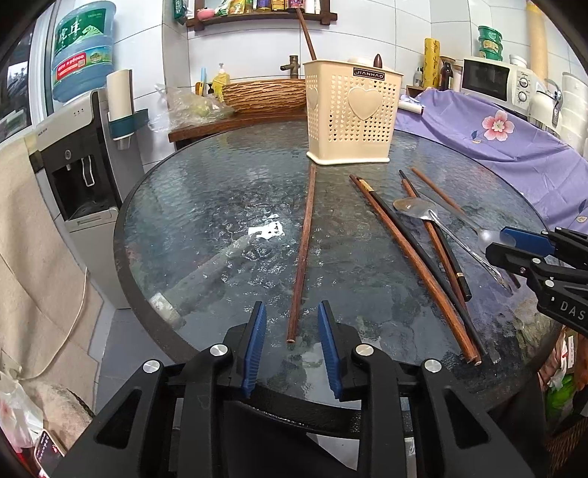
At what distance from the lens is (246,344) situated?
0.263 ft

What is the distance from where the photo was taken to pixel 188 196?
25.8cm

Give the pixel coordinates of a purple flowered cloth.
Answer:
[499, 139]

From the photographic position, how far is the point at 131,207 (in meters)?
0.248

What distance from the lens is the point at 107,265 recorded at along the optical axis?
2.315 feet

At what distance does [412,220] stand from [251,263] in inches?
6.36

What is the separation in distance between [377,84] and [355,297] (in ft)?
0.964

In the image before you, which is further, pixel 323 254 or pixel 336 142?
pixel 336 142

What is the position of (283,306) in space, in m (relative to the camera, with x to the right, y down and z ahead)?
(-0.006, 0.042, 0.137)

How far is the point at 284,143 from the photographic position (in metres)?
0.428

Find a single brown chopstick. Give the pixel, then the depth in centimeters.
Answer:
(303, 252), 17.3 centimeters

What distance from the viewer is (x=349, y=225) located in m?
0.204

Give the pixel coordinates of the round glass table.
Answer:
[219,207]

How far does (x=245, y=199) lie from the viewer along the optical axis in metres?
0.246

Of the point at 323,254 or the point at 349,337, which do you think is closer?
the point at 349,337

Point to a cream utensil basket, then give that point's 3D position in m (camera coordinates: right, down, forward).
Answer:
[353,121], at (0.086, -0.171, 0.292)

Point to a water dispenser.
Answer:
(81, 165)

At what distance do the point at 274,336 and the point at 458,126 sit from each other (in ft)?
3.660

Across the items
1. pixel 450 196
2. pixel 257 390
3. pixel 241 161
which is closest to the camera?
pixel 257 390

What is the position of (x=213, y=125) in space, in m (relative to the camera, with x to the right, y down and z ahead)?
(-0.290, -0.417, 0.725)

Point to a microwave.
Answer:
[491,80]

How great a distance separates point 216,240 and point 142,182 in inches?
9.65

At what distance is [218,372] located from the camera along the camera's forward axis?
0.065m
